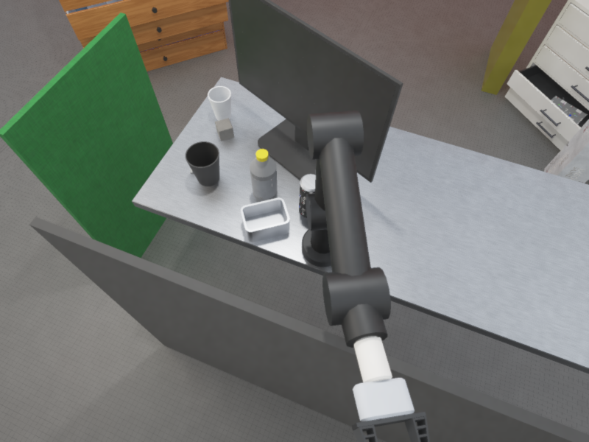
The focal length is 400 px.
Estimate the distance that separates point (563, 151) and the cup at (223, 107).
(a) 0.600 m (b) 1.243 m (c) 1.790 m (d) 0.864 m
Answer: c
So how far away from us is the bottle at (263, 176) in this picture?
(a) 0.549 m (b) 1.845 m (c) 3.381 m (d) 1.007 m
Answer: d
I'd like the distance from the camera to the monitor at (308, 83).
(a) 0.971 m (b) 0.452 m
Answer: a
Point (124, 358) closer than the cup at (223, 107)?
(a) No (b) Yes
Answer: a
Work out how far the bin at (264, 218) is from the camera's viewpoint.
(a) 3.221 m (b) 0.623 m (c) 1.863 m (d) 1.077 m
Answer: d
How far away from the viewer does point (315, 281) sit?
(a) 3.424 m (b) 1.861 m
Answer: b
